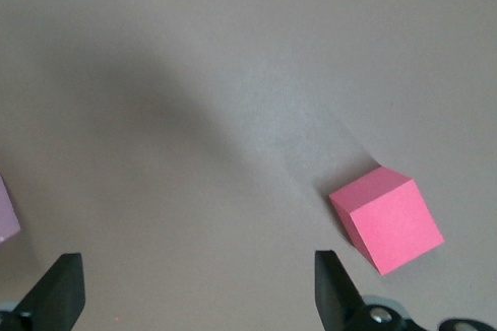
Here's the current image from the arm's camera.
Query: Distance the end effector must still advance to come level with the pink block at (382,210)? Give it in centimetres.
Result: 14.2 centimetres
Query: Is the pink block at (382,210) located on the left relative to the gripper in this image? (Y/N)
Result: N
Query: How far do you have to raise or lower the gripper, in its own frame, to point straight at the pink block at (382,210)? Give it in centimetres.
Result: down by 3.4 centimetres
